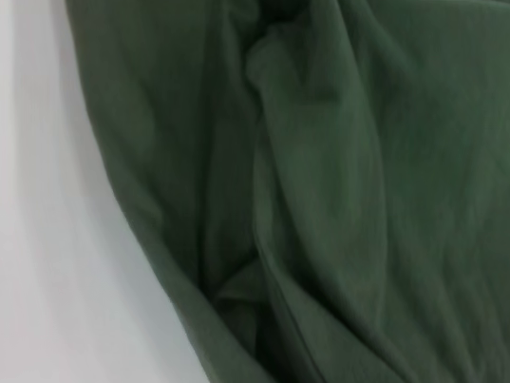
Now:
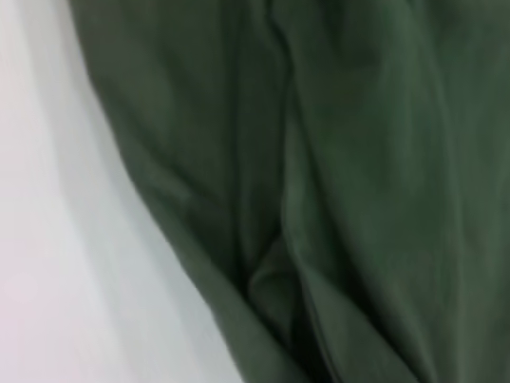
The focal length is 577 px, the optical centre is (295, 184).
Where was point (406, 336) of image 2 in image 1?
out of view
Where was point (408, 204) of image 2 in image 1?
out of view
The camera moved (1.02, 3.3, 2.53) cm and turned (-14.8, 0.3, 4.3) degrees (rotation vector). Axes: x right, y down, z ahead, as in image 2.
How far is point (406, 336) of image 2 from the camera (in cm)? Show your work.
In image 1: out of view, so can't triangulate
Depth ≈ 20.1 cm
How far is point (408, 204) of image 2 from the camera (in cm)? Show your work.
In image 1: out of view, so can't triangulate
Depth ≈ 20.3 cm
